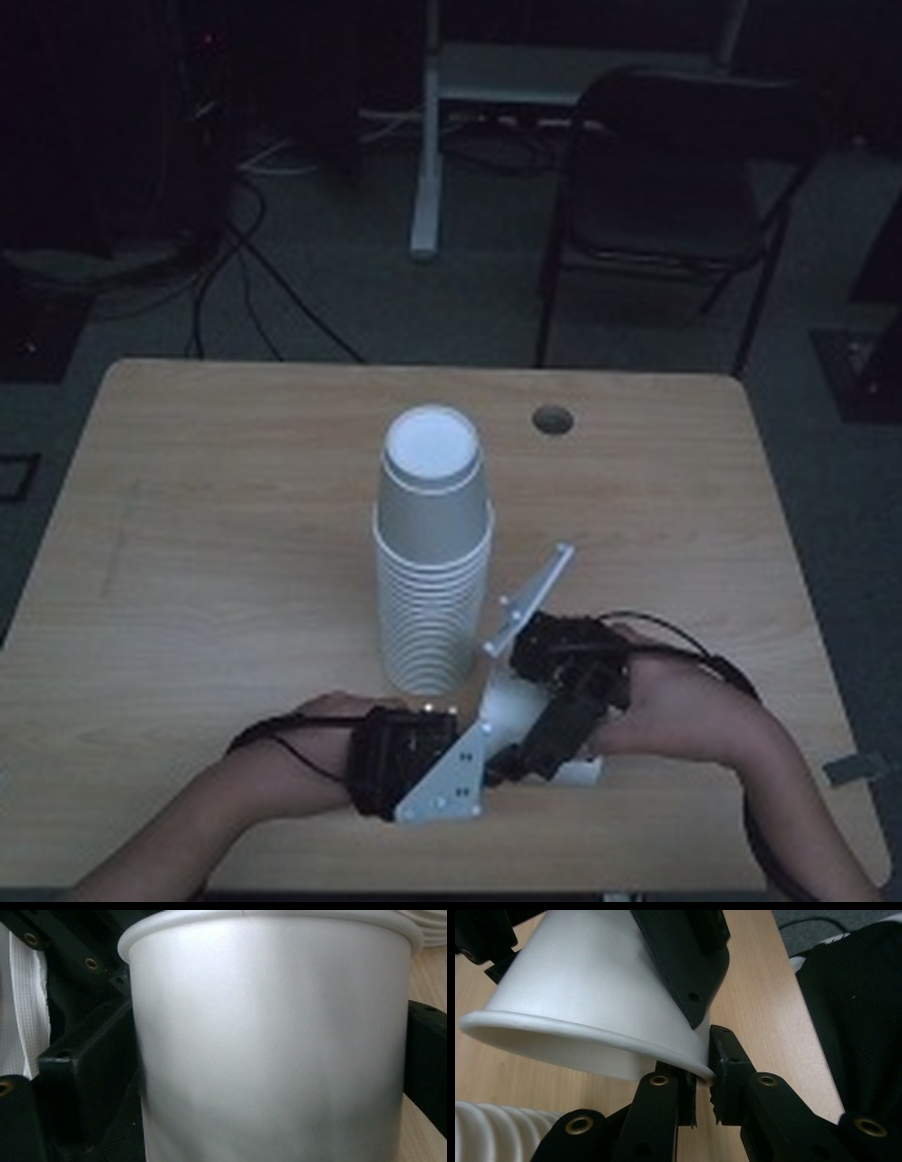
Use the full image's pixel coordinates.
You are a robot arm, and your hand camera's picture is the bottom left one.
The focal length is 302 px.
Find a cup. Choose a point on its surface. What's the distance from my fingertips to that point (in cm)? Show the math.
Where the fingertips would meet: pixel (255, 1016), depth: about 11.2 cm
Cup: pixel (271, 1034), depth: about 6.1 cm
Ahead = object depth - fingertip depth = 6.1 - 11.2 = -5.1 cm
Right of the fingertips: about -0.1 cm
Down from the fingertips: about 0.1 cm
Distance = sqrt(ahead^2 + right^2 + down^2) = sqrt((-5.1)^2 + (-0.1)^2 + 0.1^2) = 5.1 cm
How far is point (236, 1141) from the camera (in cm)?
6.4
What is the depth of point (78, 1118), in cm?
6.3
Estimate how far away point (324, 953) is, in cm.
6.1
